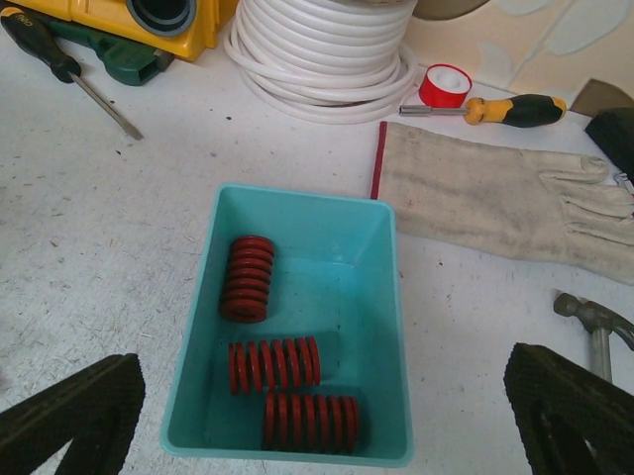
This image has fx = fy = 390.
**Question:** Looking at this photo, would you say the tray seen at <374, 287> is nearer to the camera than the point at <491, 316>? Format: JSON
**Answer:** {"result": true}

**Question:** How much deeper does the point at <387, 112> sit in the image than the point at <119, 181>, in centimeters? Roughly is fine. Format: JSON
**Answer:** {"result_cm": 8}

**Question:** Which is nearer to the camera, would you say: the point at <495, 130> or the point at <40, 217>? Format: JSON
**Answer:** {"result": "point at <40, 217>"}

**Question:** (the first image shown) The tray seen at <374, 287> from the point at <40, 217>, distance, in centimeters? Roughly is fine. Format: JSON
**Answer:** {"result_cm": 24}

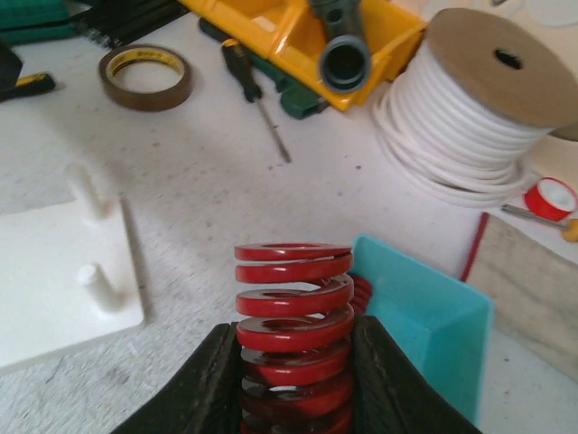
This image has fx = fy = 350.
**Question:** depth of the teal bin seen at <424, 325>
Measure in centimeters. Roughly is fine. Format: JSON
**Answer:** {"result_cm": 30}

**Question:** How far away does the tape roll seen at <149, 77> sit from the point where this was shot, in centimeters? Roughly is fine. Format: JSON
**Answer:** {"result_cm": 41}

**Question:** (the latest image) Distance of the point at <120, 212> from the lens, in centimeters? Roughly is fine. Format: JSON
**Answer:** {"result_cm": 30}

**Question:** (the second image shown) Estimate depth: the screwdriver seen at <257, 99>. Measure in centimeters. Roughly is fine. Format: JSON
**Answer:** {"result_cm": 41}

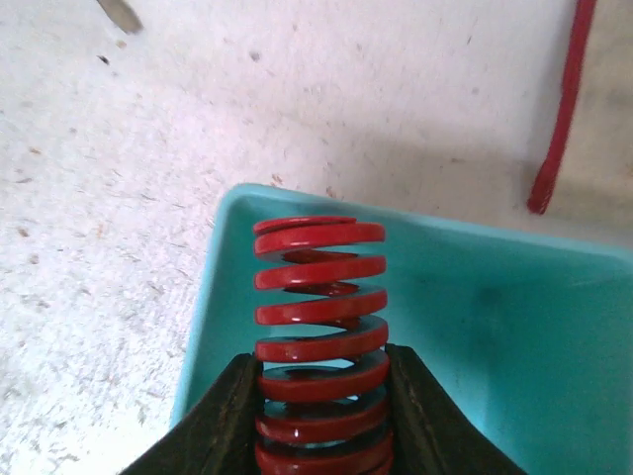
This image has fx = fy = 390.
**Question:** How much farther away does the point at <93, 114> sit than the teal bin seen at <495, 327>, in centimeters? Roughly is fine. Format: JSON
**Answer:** {"result_cm": 3}

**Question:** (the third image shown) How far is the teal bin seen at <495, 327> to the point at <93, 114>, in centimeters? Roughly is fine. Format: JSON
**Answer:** {"result_cm": 21}

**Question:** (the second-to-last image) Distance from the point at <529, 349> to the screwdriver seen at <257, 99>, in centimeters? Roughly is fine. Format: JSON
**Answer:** {"result_cm": 37}

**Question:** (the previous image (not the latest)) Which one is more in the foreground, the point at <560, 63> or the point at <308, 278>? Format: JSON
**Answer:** {"result": "point at <308, 278>"}

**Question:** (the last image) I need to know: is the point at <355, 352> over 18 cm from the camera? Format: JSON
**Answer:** {"result": false}

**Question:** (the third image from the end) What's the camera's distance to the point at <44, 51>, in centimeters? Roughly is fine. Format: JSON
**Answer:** {"result_cm": 35}

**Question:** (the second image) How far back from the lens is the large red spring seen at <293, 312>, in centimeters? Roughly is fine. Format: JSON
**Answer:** {"result_cm": 8}

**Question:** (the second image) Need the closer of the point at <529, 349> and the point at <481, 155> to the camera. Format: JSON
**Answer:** {"result": "point at <529, 349>"}

